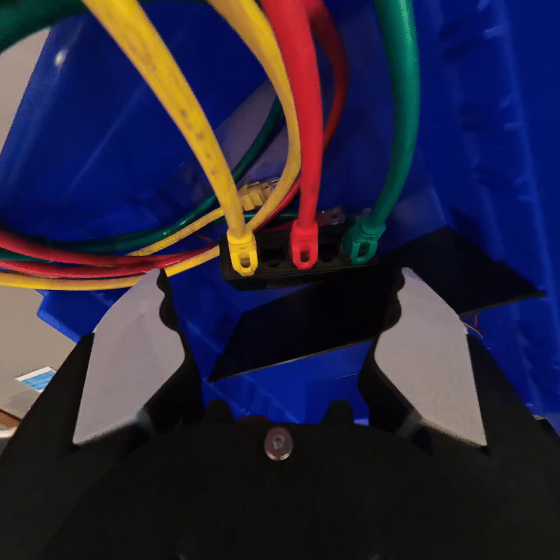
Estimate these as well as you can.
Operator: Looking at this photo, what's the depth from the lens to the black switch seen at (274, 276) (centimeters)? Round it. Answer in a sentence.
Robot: The depth is 13cm.
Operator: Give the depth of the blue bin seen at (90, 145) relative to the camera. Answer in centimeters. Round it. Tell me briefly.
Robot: Depth: 9cm.
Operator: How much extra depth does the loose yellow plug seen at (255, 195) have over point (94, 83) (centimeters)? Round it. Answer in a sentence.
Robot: Depth difference is 8cm.
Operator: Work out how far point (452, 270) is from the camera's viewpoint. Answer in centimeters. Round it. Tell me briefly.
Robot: 13cm, roughly.
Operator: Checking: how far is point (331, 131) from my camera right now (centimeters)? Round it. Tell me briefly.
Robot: Somewhere near 12cm.
